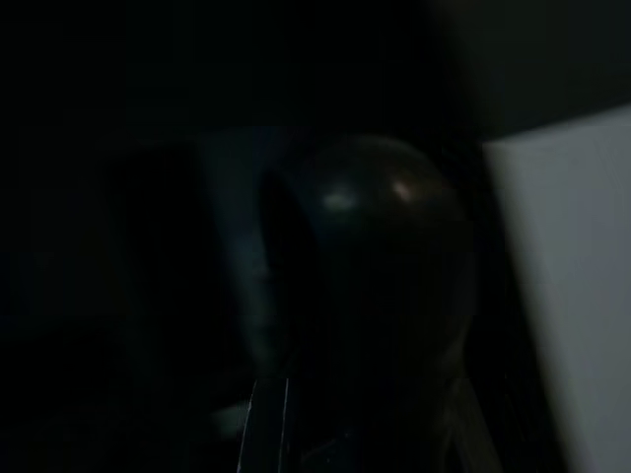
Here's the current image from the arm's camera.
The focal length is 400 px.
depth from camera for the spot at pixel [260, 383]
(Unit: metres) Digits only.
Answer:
0.078
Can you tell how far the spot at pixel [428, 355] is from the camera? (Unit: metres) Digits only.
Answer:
0.070
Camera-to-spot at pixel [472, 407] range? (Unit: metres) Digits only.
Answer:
0.072
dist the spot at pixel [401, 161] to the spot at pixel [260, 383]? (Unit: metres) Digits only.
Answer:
0.052
